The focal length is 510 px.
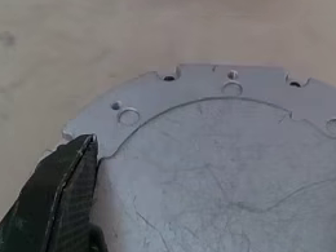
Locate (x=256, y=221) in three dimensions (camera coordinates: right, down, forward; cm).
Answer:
(1.6, 1.7, 9.4)

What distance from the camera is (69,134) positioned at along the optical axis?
0.363 ft

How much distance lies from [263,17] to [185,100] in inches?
3.00

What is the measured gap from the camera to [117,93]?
0.384 ft

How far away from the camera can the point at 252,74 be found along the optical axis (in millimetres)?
115

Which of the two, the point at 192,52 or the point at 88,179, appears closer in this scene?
the point at 88,179

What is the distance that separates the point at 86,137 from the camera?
10.1 centimetres

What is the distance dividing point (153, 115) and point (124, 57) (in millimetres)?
62

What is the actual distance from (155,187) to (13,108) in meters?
0.074

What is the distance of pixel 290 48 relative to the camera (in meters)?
0.167

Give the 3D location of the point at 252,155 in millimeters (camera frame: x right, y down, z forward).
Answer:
(17, 6, 103)

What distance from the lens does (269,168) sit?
10.1cm

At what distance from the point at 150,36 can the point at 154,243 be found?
95 millimetres

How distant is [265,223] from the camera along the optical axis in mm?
94

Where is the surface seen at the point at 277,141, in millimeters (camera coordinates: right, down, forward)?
(23, 3, 105)

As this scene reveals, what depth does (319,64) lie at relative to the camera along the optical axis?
0.162 metres

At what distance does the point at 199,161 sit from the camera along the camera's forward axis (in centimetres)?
10.3

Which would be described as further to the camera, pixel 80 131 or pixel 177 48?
pixel 177 48

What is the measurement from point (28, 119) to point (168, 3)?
66 mm

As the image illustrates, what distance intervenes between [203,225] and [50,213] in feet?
0.097

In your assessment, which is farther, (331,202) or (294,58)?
(294,58)
